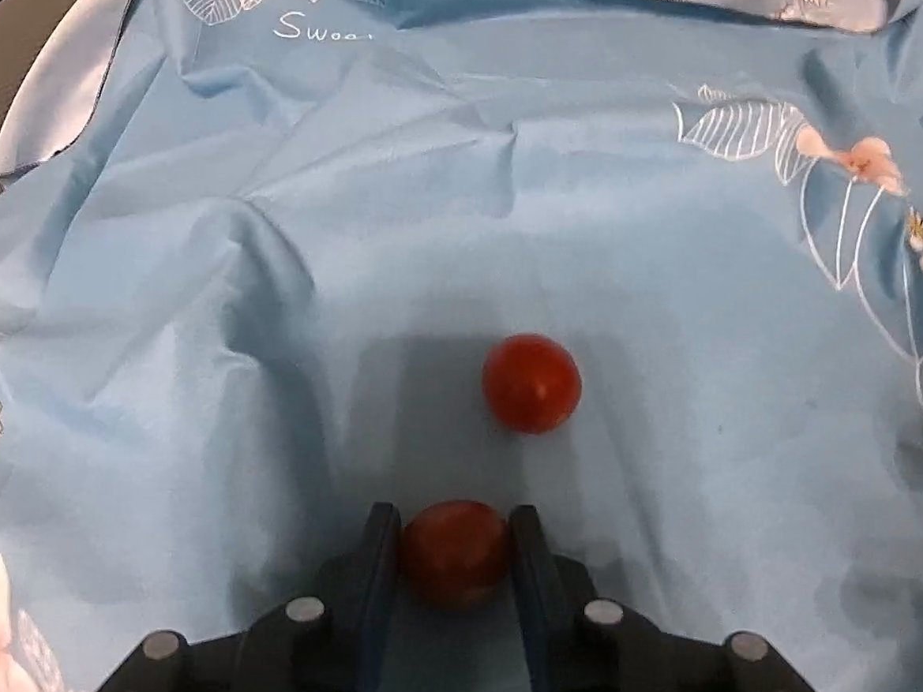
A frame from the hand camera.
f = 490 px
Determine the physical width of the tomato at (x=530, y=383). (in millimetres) around 26mm
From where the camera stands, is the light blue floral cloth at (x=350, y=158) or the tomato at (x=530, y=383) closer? the tomato
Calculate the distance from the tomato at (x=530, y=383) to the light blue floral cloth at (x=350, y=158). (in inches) around 4in
